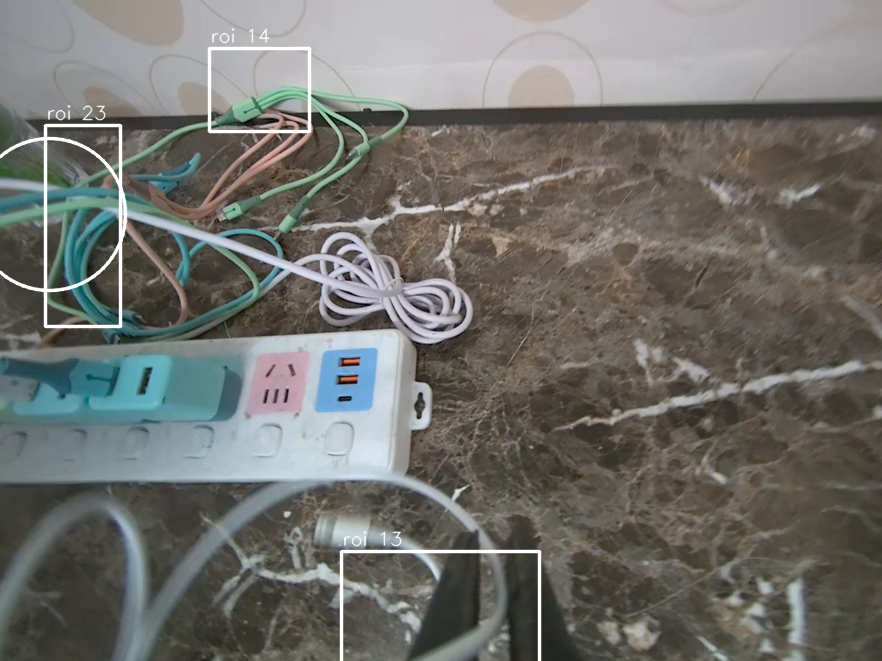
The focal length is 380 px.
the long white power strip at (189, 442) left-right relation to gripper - Left
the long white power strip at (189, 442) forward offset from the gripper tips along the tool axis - 100 millimeters
